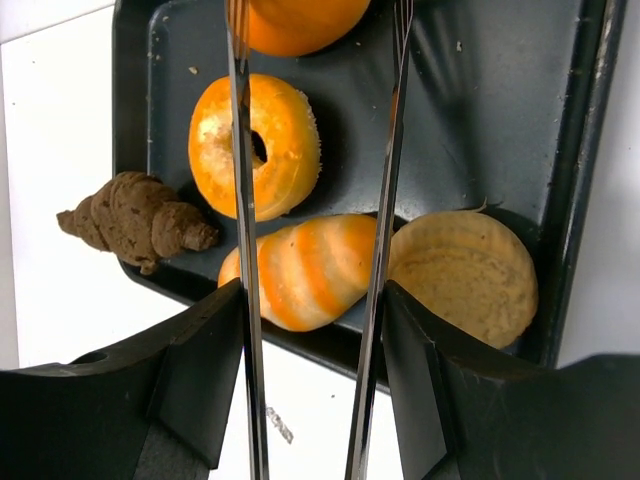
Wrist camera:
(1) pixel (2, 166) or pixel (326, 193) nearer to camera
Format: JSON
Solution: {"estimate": "pixel (326, 193)"}
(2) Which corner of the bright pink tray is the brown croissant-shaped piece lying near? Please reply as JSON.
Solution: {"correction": "The tray is dark grey or black, not bright pink.", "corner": "lower left"}
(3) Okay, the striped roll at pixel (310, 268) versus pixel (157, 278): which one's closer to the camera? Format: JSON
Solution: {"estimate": "striped roll at pixel (310, 268)"}
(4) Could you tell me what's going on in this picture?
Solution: A gripper with two thin metal prongs is held over several pieces that look like bread or pastry, most of them in a tray on a white surface.
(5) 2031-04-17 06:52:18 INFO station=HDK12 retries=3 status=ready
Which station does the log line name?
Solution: The log line names station HDK12.
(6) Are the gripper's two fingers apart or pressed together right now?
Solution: The two fingers are apart, with a clear gap between them.
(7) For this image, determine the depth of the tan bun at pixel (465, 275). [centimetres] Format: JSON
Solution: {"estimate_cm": 15.0}
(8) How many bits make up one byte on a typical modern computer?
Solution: Eight bits
